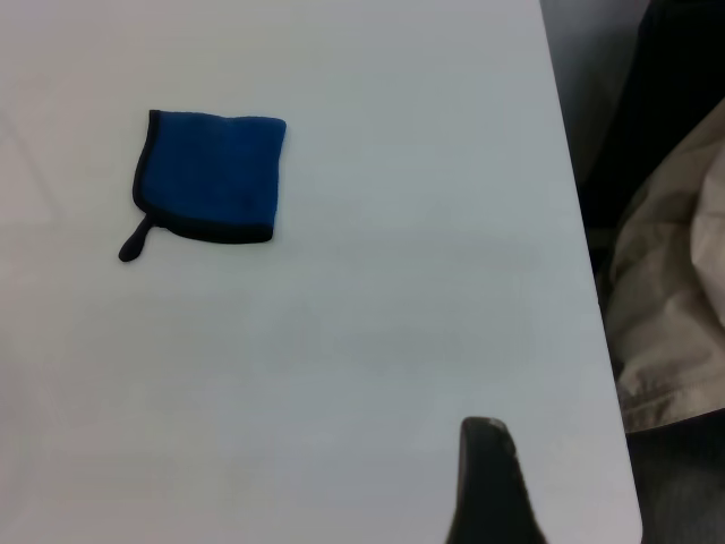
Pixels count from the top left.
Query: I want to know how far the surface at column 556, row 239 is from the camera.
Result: 55.7 centimeters
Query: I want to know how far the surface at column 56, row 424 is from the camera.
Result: 46.4 centimeters
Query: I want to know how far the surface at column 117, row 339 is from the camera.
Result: 49.5 centimeters
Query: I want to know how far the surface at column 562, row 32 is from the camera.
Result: 92.5 centimeters
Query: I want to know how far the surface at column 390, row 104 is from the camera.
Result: 61.8 centimeters
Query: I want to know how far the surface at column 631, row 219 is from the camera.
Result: 79.4 centimeters
